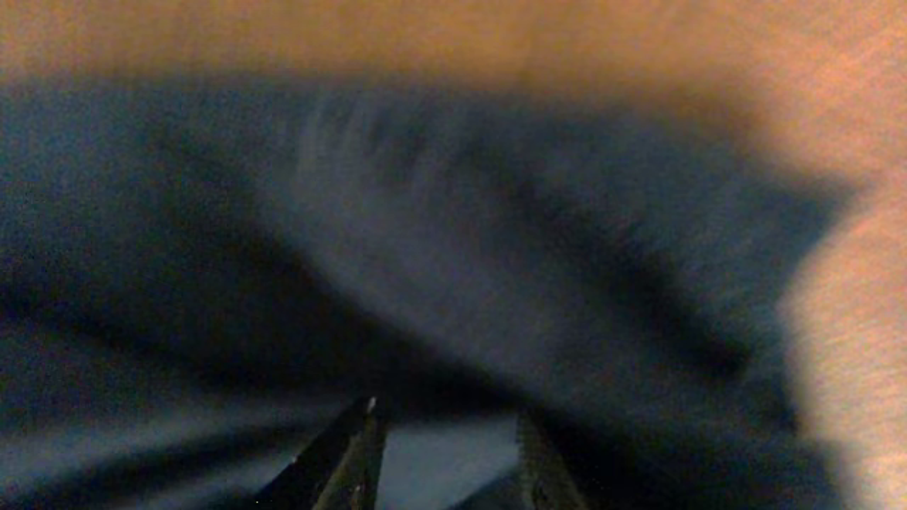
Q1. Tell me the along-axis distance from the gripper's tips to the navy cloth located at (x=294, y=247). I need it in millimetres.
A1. 32 mm

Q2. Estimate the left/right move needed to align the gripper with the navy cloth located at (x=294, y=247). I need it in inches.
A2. 1.5 in left

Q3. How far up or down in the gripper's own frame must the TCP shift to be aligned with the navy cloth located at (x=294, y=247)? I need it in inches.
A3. 1.0 in up

